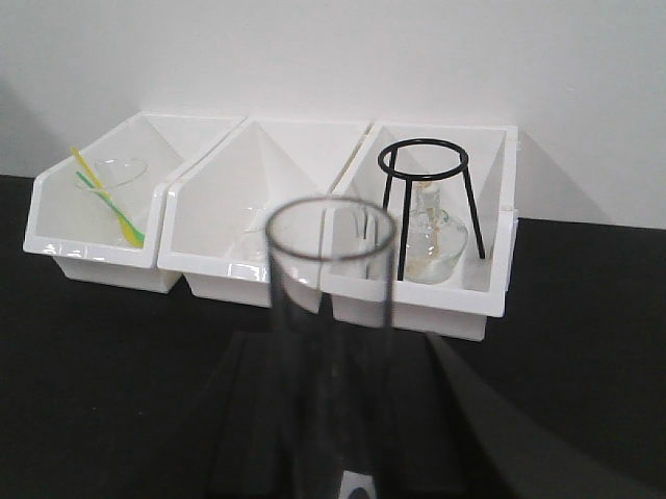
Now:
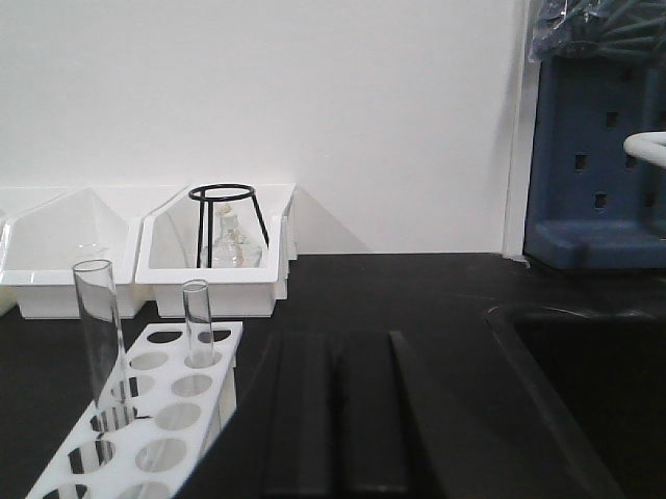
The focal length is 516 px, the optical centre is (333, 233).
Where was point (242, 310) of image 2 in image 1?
[444, 330]
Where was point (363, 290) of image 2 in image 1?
[610, 304]
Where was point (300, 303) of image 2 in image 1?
[518, 316]
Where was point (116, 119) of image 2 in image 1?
[285, 35]
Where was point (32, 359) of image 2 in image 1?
[205, 370]
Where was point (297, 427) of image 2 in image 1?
on the gripper
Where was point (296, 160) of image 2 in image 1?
[522, 95]
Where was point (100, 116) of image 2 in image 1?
[267, 32]
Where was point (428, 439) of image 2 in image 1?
on the gripper
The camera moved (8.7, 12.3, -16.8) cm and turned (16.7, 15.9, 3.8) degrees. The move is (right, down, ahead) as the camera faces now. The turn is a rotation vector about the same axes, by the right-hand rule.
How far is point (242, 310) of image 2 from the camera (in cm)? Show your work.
In image 1: (444, 330)
Lens distortion: small
Without the rotation = (444, 330) rotated by (-16.7, -15.9, -3.8) degrees = (314, 492)
Disparity in y = 492 - 310 = 182 px
Pixels from centre = 492 - 233 = 259 px
Depth = (focal length * move down - pixels from centre * move ahead) / disparity = (516 * 12.3 - 259 * (-16.8)) / 182 = (6346.8 - (-4351.2)) / 182 = 10698 / 182 = 58.8 cm
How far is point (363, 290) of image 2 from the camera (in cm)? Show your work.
In image 1: (610, 304)
Lens distortion: small
Without the rotation = (610, 304) rotated by (-16.7, -15.9, -3.8) degrees = (468, 438)
Disparity in y = 438 - 290 = 148 px
Pixels from centre = 438 - 233 = 205 px
Depth = (focal length * move down - pixels from centre * move ahead) / disparity = (516 * 12.3 - 205 * (-16.8)) / 148 = (6346.8 - (-3444)) / 148 = 9790.8 / 148 = 66.2 cm
